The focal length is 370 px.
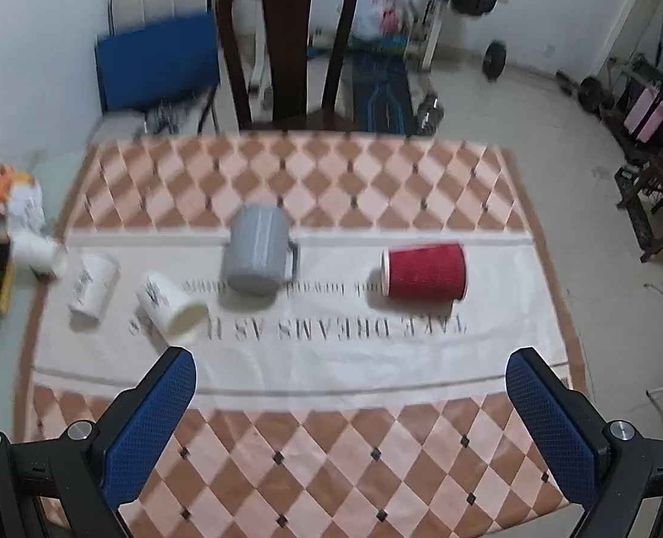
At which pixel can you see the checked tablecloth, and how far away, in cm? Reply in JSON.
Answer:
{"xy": [330, 461], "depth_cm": 41.6}

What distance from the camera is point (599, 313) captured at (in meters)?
1.331

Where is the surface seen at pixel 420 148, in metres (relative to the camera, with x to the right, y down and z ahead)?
(0.174, -0.235, 0.683)

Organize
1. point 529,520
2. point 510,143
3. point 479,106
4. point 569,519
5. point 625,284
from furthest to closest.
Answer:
point 479,106 → point 510,143 → point 625,284 → point 569,519 → point 529,520

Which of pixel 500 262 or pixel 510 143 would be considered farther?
pixel 510 143

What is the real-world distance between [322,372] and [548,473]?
365 millimetres

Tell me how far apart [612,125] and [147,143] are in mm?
2919

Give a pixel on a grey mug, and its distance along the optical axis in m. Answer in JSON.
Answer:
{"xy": [258, 249], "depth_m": 0.466}

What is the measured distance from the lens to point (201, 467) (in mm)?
397

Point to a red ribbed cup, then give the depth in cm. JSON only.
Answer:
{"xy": [425, 270], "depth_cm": 47.6}

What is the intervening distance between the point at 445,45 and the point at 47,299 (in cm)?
257.6

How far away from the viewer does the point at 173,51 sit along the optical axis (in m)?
1.028

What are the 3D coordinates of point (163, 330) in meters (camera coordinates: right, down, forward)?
(-0.213, 0.081, 0.432)

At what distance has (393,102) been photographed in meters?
1.649

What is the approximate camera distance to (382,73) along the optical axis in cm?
170.9

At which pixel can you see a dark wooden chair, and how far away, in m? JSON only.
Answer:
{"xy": [288, 41], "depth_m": 0.956}

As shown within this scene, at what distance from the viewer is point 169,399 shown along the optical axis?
0.328 ft

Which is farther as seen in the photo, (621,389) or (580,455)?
(621,389)

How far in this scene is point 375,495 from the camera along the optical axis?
0.397 metres

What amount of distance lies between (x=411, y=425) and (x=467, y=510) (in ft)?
0.481

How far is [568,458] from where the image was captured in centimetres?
7.2

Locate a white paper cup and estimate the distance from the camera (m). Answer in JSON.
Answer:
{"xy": [172, 305], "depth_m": 0.430}
